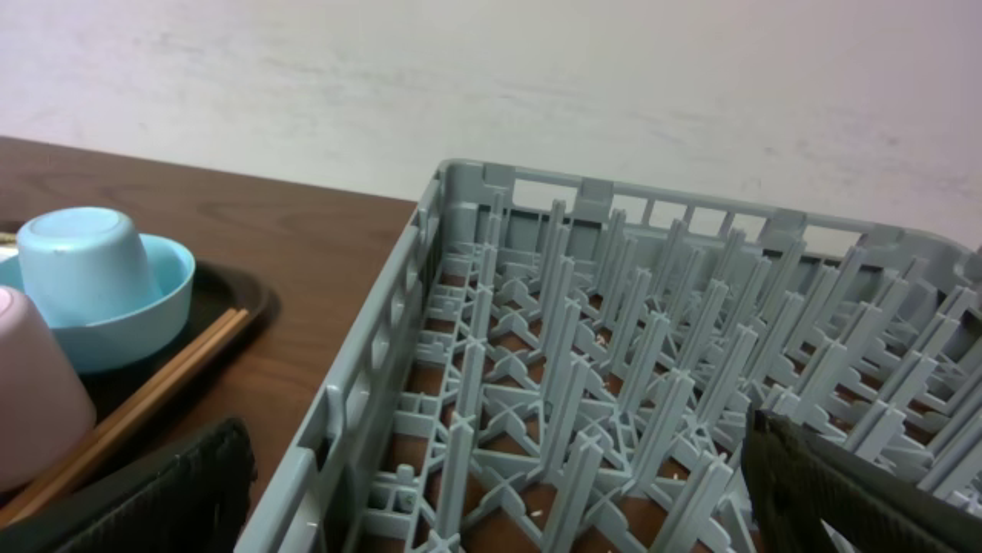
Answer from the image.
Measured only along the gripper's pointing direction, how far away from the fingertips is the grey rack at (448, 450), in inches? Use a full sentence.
The forward offset of the grey rack at (448, 450) from the gripper's fingertips along the gripper's pointing direction is 3.7in.

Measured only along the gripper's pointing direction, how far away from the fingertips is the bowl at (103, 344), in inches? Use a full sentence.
The forward offset of the bowl at (103, 344) from the gripper's fingertips along the gripper's pointing direction is 7.0in.

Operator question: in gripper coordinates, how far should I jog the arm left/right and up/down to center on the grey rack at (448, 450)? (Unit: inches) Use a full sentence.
To center the grey rack at (448, 450) on the tool axis, the gripper moves 0.7in to the left and 3.5in down.

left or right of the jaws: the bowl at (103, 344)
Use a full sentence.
Relative to my fingers, the bowl at (103, 344) is on my left.

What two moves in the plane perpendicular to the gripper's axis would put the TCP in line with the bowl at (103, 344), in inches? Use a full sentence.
The in-plane displacement from the gripper axis to the bowl at (103, 344) amounts to 9.1in to the left and 3.6in down.

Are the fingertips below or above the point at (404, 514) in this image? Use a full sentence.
In the image, the fingertips are above the point at (404, 514).

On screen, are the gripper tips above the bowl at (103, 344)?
No.

